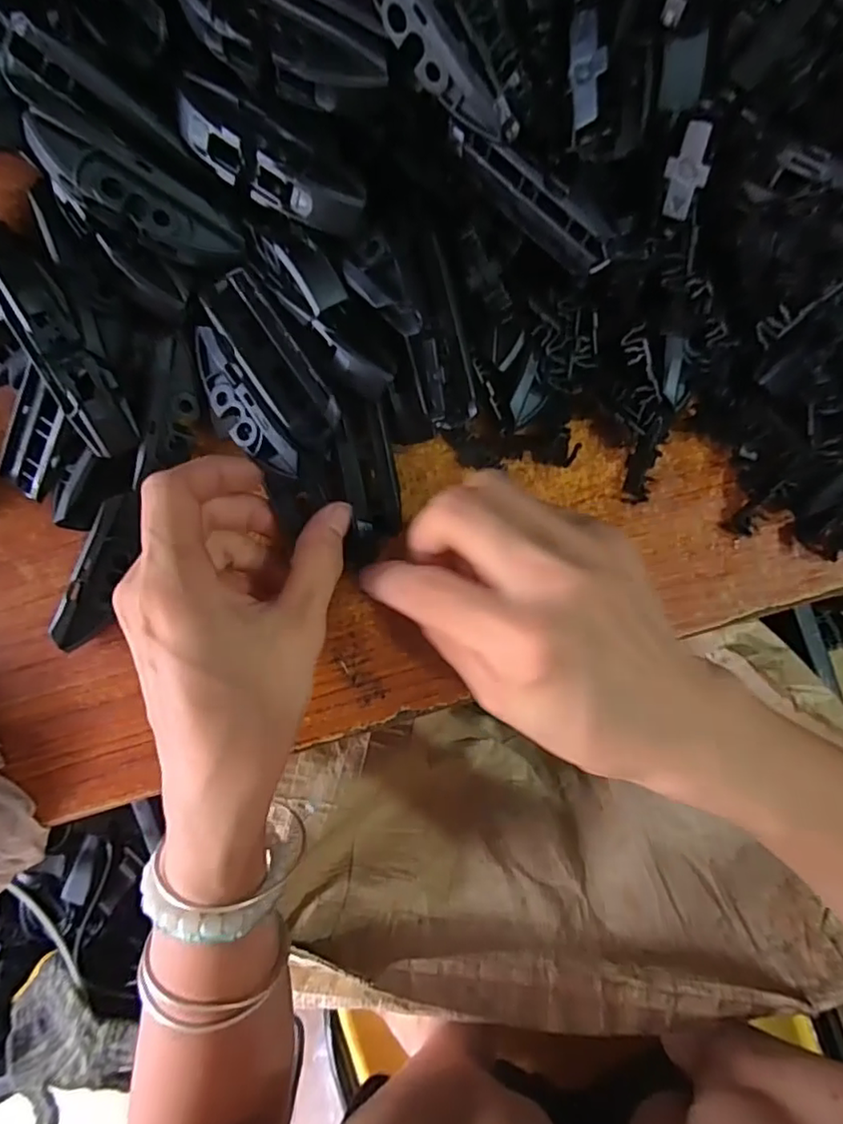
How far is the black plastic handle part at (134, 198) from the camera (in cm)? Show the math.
Edge pixels: (23, 125), (241, 258)
Real span ≈ 9.0 cm
Span in pixels = √((241 - 23)² + (258 - 125)²) = 255 px
Focal length ≈ 590 px
Depth = focal length × real span / span in pixels = 590 × 9.0 / 255 = 20.8 cm
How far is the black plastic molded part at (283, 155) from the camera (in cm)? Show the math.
Edge pixels: (177, 110), (364, 213)
Real span ≈ 7.1 cm
Span in pixels = √((364 - 177)² + (213 - 110)²) = 213 px
Depth = focal length × real span / span in pixels = 590 × 7.1 / 213 = 19.7 cm
